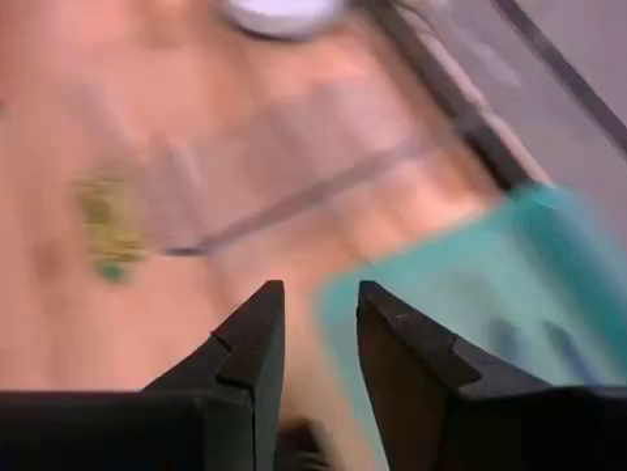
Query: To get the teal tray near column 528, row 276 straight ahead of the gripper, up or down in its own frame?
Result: Down
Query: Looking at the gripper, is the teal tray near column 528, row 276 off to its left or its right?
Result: Right
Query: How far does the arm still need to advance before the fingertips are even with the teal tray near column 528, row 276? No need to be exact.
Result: 7 inches
